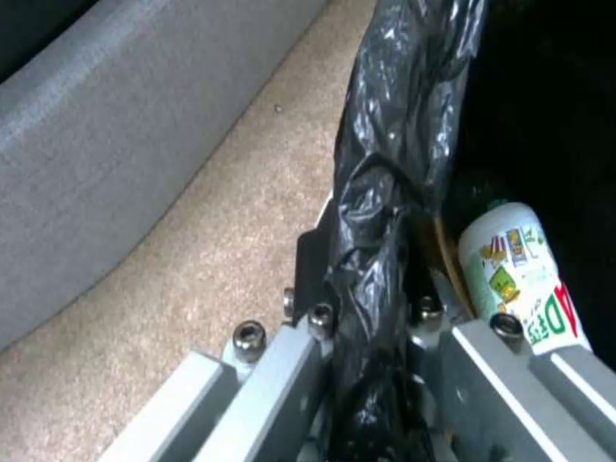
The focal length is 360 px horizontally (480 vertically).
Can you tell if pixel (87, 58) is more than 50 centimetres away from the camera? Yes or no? no
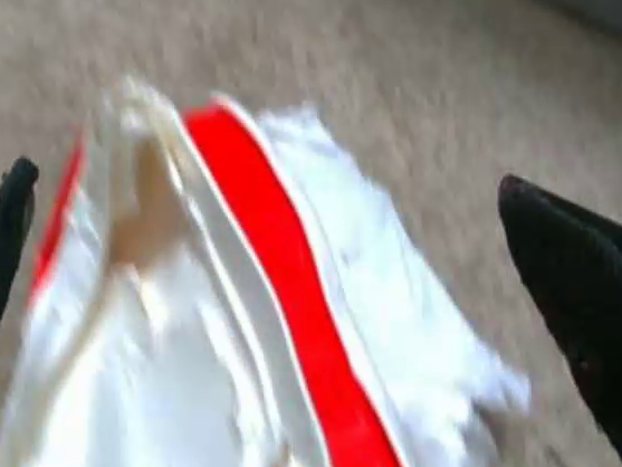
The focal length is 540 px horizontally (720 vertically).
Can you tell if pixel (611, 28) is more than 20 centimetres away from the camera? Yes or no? yes
